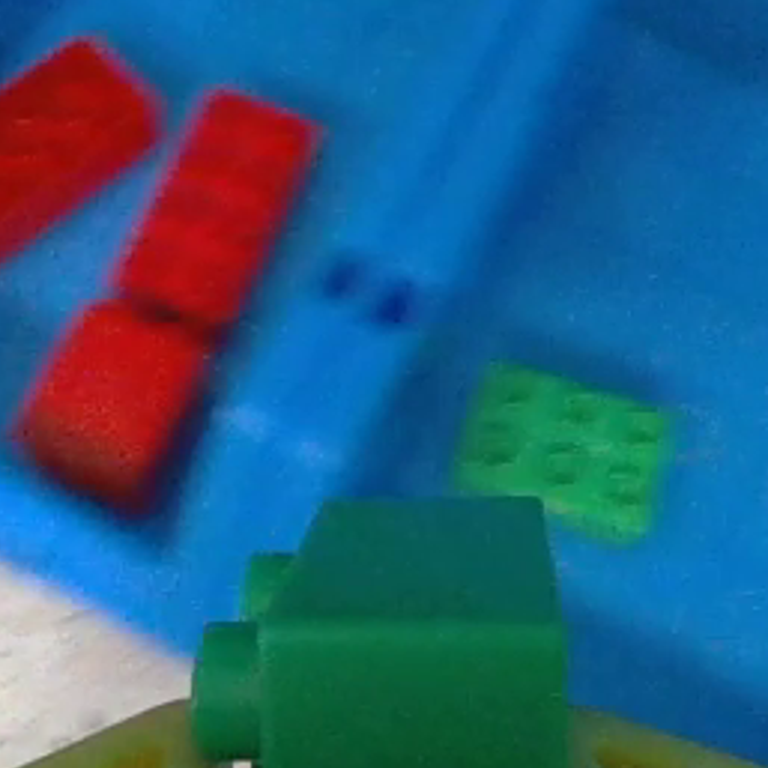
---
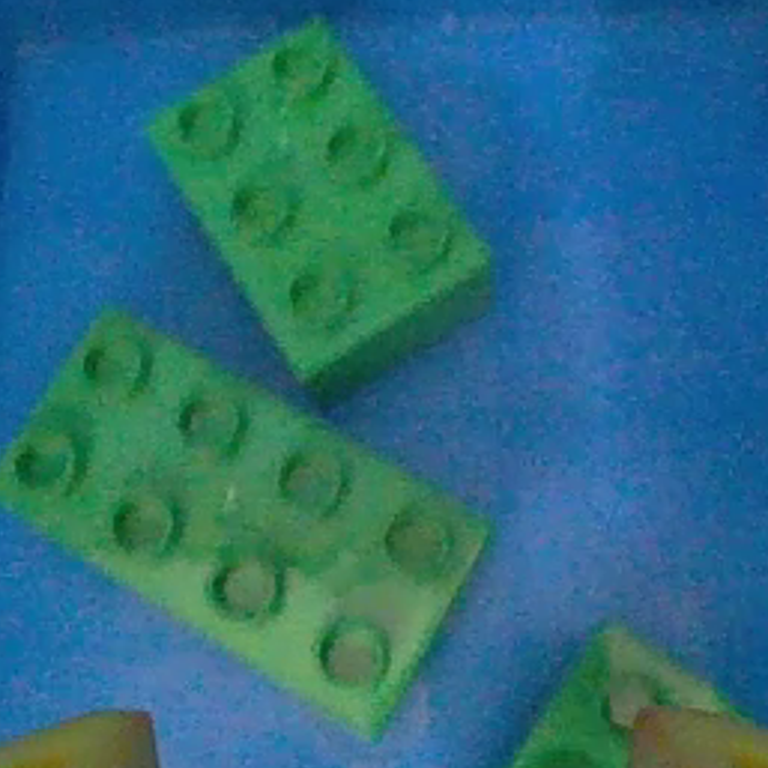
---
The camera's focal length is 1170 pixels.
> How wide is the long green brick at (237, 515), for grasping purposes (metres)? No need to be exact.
0.03 m.
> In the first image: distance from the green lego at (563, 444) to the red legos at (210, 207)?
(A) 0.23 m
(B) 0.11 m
B
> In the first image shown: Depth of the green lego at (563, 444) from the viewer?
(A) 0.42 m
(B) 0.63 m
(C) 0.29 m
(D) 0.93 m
C
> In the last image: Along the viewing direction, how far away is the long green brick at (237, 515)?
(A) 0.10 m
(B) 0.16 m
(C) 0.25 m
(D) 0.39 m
B
